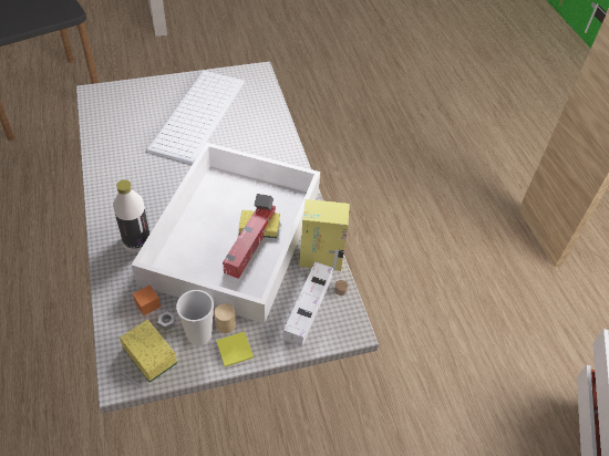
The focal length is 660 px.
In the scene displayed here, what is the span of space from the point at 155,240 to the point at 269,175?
34.4cm

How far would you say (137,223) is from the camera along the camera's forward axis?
143.7 cm

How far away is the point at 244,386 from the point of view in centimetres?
202.6

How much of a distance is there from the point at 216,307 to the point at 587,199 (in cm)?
134.3

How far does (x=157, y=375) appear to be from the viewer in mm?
1316

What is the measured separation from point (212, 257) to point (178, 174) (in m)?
0.282

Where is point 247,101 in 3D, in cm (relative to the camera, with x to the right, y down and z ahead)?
(-16.4, -36.2, 186.0)

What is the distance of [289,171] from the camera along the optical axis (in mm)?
1609

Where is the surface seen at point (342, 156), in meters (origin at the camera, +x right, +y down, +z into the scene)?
(0.155, -0.293, 2.674)

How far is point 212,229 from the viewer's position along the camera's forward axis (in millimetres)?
1558

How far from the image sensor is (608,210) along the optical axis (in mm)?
2555

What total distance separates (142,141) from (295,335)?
723mm

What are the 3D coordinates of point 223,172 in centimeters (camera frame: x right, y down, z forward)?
(-20.9, -14.4, 167.7)

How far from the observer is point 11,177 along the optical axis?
8.256 feet

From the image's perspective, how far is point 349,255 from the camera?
2.360 metres

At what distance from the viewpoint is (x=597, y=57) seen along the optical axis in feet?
6.329
